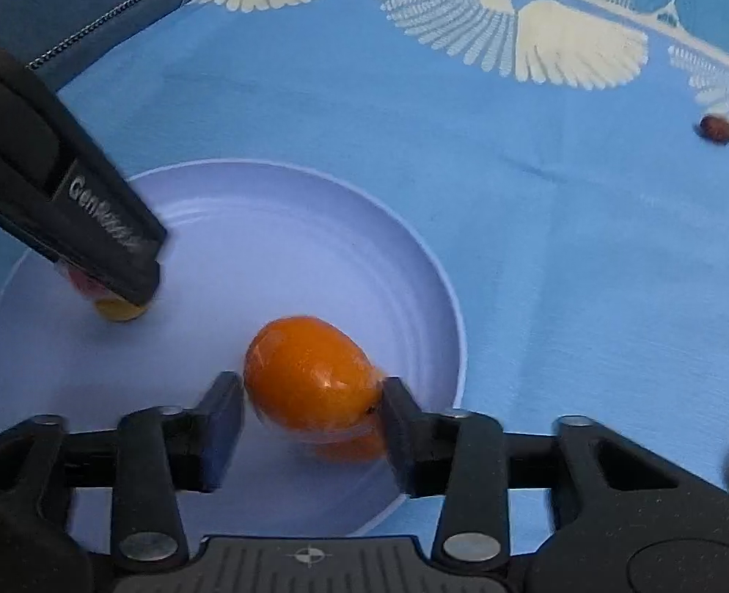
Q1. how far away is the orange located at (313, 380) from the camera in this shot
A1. It's roughly 13cm from the lens.

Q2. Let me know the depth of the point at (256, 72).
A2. 37cm from the camera.

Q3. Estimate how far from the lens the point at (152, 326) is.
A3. The point at (152, 326) sits about 23cm away.

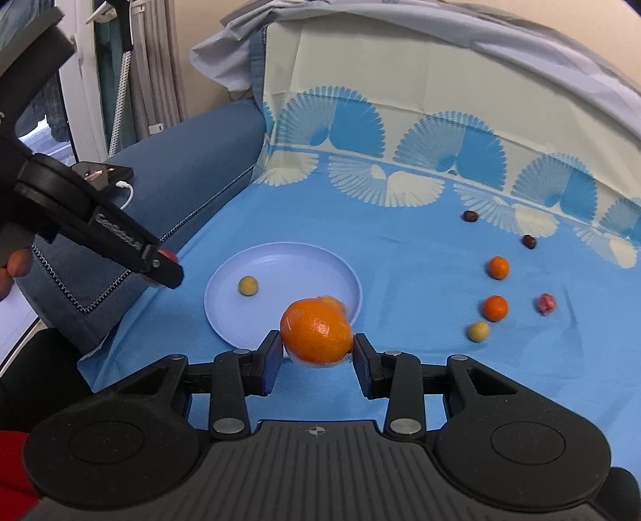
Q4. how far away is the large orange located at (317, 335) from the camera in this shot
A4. It's roughly 13cm from the lens.

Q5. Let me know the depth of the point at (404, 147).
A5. 63cm from the camera.

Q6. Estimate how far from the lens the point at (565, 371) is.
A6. The point at (565, 371) sits about 27cm away.

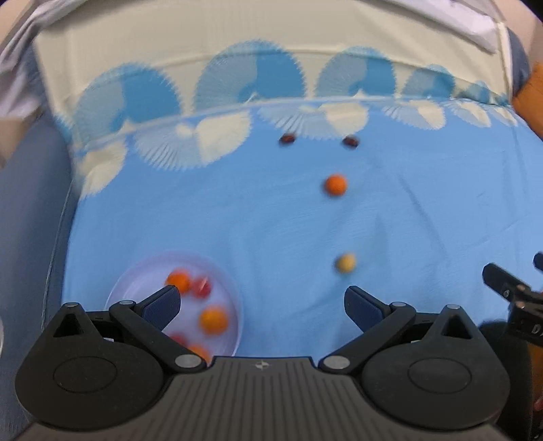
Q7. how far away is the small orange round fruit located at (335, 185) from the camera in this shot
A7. It's roughly 40cm from the lens.

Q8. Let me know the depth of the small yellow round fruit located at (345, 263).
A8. 33cm from the camera.

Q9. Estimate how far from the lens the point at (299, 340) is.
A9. The point at (299, 340) sits about 28cm away.

